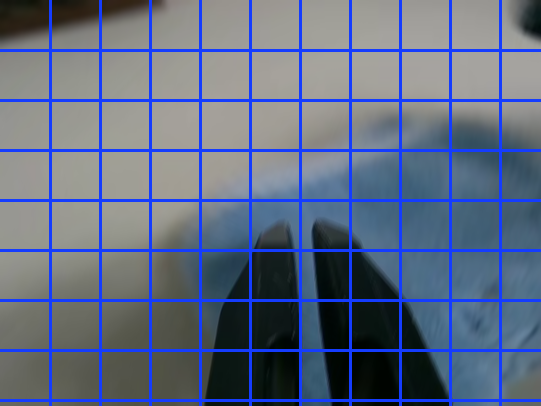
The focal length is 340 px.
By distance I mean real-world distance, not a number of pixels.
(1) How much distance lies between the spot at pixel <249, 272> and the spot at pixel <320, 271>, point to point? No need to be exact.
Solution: 2 centimeters.
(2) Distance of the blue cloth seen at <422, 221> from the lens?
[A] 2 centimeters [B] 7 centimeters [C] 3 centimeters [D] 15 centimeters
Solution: D
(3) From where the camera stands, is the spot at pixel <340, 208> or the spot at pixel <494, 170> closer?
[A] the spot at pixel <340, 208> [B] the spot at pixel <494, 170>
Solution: A
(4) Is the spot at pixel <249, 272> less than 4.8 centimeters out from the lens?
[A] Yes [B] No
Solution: B
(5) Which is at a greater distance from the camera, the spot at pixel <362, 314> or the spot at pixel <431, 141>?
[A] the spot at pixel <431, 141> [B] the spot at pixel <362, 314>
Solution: A
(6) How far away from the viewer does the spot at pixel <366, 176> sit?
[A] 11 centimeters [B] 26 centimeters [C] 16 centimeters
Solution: C
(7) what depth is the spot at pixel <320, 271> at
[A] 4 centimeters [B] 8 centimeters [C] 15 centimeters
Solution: B
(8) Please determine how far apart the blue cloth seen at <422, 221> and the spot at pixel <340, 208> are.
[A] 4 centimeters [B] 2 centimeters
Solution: A
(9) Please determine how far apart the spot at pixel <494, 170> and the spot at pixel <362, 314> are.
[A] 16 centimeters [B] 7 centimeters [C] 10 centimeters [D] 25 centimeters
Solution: A
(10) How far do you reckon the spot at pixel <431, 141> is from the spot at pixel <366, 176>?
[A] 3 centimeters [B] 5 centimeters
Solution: B
